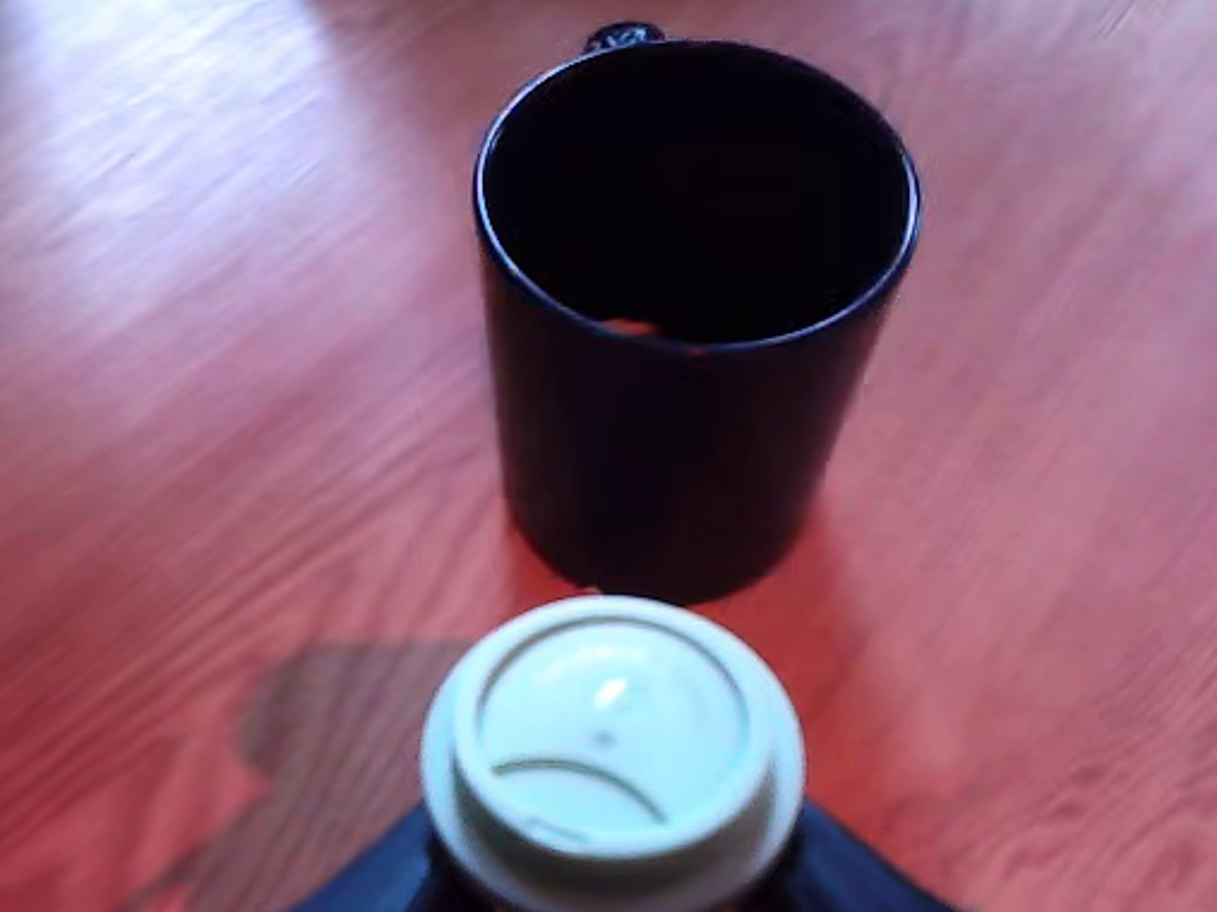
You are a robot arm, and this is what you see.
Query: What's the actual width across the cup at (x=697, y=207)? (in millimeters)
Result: 77
